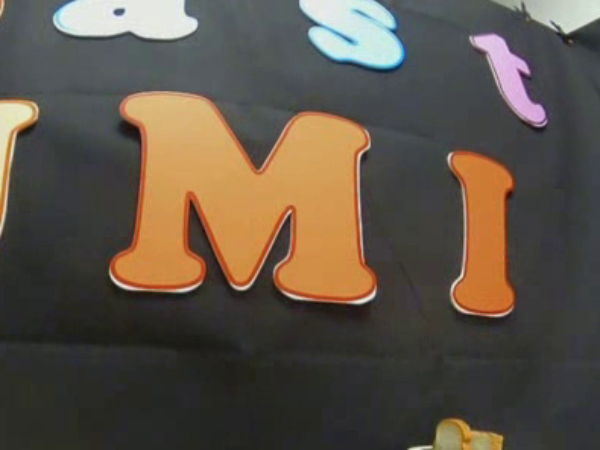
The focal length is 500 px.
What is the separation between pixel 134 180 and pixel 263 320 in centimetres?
26.2

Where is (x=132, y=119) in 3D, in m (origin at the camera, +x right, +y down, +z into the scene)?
(-0.215, -0.174, 0.639)

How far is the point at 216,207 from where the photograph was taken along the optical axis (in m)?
0.619

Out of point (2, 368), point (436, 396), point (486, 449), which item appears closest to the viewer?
point (2, 368)

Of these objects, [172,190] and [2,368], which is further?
[172,190]

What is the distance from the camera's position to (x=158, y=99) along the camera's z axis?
0.668 m

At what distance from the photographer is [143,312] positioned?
54.2cm

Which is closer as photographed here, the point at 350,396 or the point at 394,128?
the point at 350,396

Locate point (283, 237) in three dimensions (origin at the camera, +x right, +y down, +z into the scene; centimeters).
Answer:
(-2.2, 1.9, 64.5)

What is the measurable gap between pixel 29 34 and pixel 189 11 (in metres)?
0.276

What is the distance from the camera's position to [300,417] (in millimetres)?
594

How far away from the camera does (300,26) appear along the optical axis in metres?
0.855

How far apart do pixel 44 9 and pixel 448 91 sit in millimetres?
741

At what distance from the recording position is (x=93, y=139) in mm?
614

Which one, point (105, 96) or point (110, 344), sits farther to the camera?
point (105, 96)

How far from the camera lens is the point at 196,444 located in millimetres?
529

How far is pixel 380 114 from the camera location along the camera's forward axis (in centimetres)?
80.5

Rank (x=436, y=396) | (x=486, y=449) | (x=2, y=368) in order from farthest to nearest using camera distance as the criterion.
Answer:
(x=436, y=396) → (x=486, y=449) → (x=2, y=368)

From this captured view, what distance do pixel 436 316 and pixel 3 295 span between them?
0.611m

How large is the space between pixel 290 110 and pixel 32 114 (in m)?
0.377

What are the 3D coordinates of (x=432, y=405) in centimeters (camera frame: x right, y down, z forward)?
(21.9, 28.8, 68.7)

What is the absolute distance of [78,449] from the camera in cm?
46.5

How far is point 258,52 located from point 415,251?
0.435 m
